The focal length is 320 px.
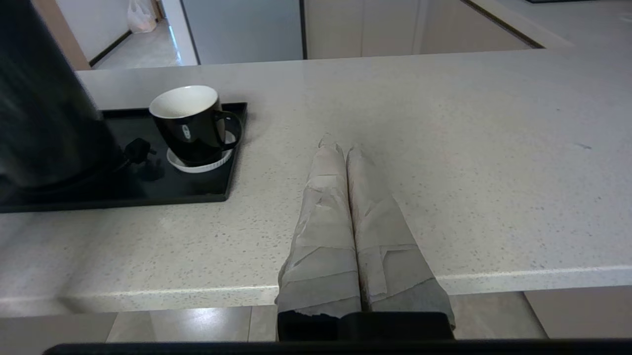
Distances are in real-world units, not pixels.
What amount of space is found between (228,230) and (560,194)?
0.411 m

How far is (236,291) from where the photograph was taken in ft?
1.064

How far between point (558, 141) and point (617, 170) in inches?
3.10

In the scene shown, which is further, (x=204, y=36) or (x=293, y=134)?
(x=204, y=36)

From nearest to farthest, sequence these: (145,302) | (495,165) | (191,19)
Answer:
1. (145,302)
2. (495,165)
3. (191,19)

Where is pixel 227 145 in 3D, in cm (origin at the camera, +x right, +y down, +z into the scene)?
(-13.0, -4.9, 45.4)

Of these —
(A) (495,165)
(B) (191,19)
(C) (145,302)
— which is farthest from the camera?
(B) (191,19)

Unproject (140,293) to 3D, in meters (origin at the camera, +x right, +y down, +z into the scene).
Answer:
(-0.180, 0.114, 0.320)

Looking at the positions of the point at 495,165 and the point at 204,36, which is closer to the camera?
the point at 495,165

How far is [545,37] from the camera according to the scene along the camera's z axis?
2.710ft

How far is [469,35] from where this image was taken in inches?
50.76

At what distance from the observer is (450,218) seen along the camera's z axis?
37.7 cm

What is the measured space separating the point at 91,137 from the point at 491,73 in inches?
27.76

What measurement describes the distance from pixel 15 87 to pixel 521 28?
1156mm

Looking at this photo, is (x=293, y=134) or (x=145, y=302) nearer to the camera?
(x=145, y=302)

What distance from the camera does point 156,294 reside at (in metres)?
0.321

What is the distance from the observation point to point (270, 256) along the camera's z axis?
34.8 centimetres

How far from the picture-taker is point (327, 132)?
0.505m

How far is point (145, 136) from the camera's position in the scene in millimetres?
504

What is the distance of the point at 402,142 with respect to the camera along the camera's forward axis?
0.482 m

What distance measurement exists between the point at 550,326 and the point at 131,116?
134.8 cm

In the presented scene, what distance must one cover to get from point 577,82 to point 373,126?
42.5 cm

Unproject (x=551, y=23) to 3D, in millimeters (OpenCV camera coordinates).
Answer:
(632, -424, 859)
